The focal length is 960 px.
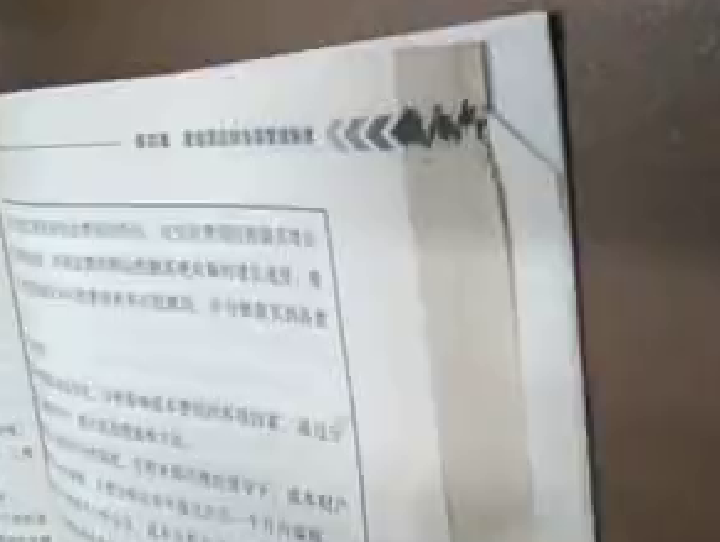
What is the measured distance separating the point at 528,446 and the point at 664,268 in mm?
36

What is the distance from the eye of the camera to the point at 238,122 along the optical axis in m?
0.17

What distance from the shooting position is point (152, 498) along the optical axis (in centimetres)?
20.9

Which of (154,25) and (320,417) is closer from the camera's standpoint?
(320,417)

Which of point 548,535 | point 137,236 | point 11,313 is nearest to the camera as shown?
point 548,535

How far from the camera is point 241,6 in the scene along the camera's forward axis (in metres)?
0.18

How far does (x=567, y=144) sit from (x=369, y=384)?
0.179ft

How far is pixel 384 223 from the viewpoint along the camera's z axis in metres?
0.15

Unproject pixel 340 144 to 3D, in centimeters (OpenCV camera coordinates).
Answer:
(-0.3, -2.0, 15.0)

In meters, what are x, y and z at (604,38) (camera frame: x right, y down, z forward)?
(0.030, -0.028, 0.113)

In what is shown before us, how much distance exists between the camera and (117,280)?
0.658 ft

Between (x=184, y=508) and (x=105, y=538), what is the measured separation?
0.04 m

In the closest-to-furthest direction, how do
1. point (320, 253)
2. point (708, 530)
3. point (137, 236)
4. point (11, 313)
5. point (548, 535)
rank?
1. point (708, 530)
2. point (548, 535)
3. point (320, 253)
4. point (137, 236)
5. point (11, 313)

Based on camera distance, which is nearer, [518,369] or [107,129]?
[518,369]

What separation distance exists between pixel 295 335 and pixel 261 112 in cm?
3.8

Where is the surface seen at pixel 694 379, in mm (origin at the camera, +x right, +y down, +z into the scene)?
(40, 13, 112)

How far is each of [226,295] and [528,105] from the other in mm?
75

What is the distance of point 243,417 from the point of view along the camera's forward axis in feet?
0.59

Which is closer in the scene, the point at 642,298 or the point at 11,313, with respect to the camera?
the point at 642,298

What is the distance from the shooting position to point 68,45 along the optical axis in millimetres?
252

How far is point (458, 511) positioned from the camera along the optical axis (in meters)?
0.15

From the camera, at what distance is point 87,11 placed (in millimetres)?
237

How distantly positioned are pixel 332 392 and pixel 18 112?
0.356ft
